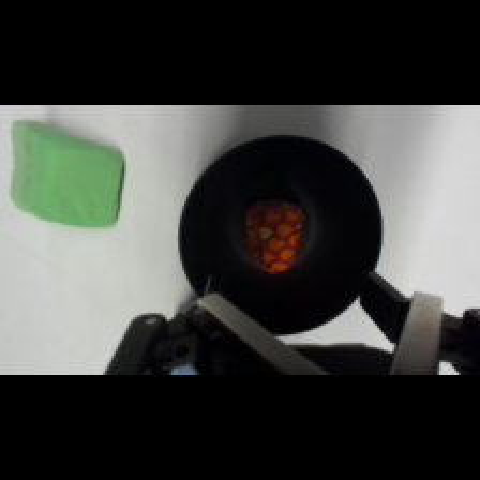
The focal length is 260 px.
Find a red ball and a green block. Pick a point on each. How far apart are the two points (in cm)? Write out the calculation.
Red ball: pixel (275, 236), depth: about 24.7 cm
Green block: pixel (67, 174), depth: about 22.0 cm
Gap across the image: about 18.7 cm
Depth gap = 24.7 - 22.0 = 2.7 cm
Straight-line distance = sqrt(gap across the image^2 + depth gap^2) = sqrt(18.7^2 + 2.7^2) = 18.9 cm
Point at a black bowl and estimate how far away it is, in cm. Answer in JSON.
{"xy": [208, 230], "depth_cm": 25.4}
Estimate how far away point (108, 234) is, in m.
0.274
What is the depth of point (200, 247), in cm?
24.3
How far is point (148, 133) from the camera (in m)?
0.253
